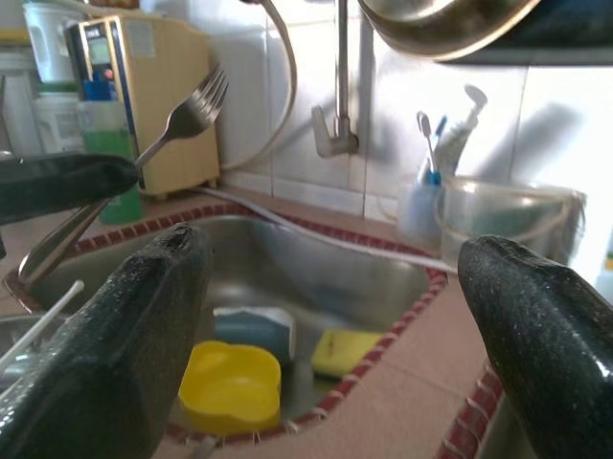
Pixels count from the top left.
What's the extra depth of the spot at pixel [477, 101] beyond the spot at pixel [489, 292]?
0.28m

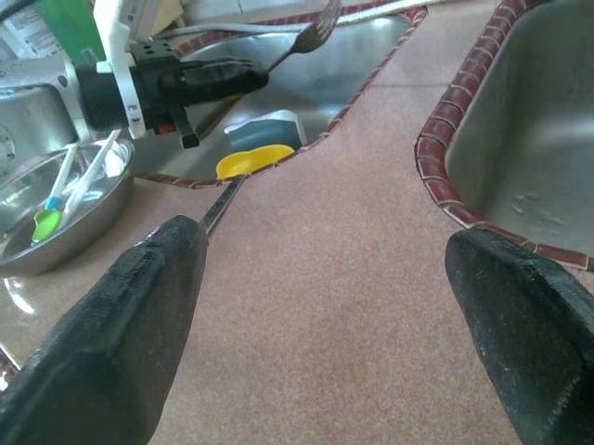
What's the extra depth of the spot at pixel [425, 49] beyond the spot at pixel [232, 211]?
0.07m

